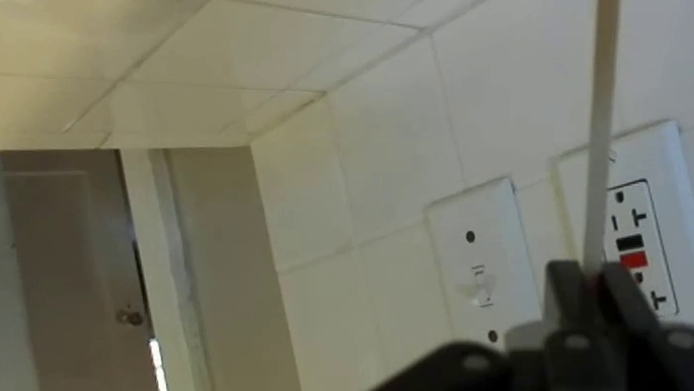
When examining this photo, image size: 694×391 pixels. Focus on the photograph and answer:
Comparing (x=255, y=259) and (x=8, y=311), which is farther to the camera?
(x=8, y=311)

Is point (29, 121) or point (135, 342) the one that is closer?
point (29, 121)

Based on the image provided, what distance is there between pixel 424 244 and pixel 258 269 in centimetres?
21.6

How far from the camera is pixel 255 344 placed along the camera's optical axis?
652 millimetres

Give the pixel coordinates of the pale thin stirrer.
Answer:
(607, 48)

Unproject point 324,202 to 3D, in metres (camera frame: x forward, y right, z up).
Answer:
(0.556, -0.016, -0.006)

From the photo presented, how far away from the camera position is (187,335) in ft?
2.391

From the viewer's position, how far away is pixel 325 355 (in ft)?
1.836

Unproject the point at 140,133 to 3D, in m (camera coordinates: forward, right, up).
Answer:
(0.560, -0.147, 0.044)

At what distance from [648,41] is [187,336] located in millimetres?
534

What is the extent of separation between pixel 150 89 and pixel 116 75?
32mm

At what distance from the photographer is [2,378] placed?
1557mm

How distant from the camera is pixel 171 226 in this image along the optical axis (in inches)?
29.71

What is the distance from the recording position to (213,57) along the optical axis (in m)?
0.445

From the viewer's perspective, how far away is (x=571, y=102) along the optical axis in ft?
1.240

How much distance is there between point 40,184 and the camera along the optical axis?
3.250 metres

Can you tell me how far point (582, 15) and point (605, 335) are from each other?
284 millimetres

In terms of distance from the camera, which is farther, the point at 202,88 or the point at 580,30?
the point at 202,88
